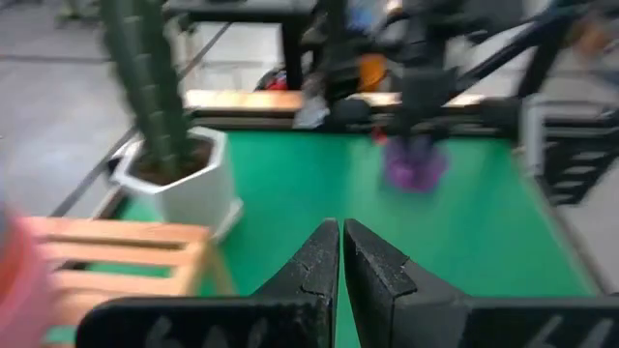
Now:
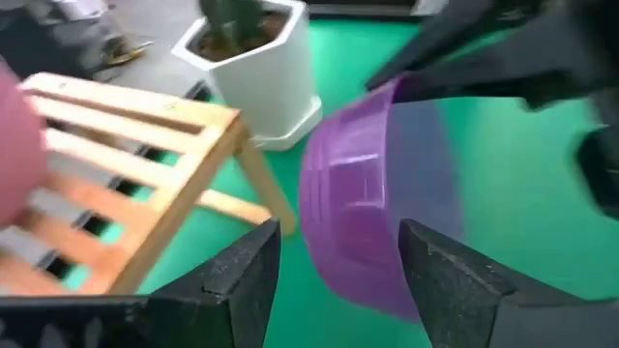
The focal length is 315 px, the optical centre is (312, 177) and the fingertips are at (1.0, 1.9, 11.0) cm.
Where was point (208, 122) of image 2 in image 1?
[187, 239]
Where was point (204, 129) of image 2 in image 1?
[187, 244]
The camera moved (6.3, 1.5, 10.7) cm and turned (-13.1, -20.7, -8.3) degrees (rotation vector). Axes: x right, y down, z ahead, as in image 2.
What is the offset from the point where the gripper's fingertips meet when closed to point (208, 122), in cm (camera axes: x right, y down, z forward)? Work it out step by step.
Match in image 1: (187, 239)
Lens distortion: small
Without the rotation = (187, 239) rotated by (13.1, 20.7, 8.3) degrees = (306, 155)
Parallax in x = 306 - 208 = 98 px
Pixels from centre = 306 - 312 = -6 px
Depth = (focal length * move right - pixels from centre * move ahead) / parallax = (315 * 6.3 - (-6) * 10.7) / 98 = (1984.5 - (-64.2)) / 98 = 2048.7 / 98 = 20.9 cm
Right of the camera = (x - centre x) * depth / focal length = (208 - 312) * 20.9 / 315 = -6.9 cm
Down from the camera = (y - centre y) * depth / focal length = (122 - 177) * 20.9 / 315 = -3.6 cm
Offset = (right, down, depth) - fingertips = (-6.9, -3.6, 20.9) - (1.0, 1.9, 11.0) = (-7.9, -5.5, 9.9) cm
Between the fingers? no
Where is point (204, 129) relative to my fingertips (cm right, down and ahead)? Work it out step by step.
Match in image 1: (187, 244)
Lens distortion: small
Without the rotation = (187, 244) rotated by (13.1, 20.7, 8.3) degrees = (305, 159)
Parallax in x = 305 - 204 = 101 px
Pixels from centre = 305 - 312 = -7 px
Depth = (focal length * move right - pixels from centre * move ahead) / parallax = (315 * 6.3 - (-7) * 10.7) / 101 = (1984.5 - (-74.9)) / 101 = 2059.4 / 101 = 20.4 cm
Right of the camera = (x - centre x) * depth / focal length = (204 - 312) * 20.4 / 315 = -7.0 cm
Down from the camera = (y - centre y) * depth / focal length = (129 - 177) * 20.4 / 315 = -3.1 cm
Offset = (right, down, depth) - fingertips = (-7.0, -3.1, 20.4) - (1.0, 1.9, 11.0) = (-8.0, -5.0, 9.4) cm
Between the fingers? no
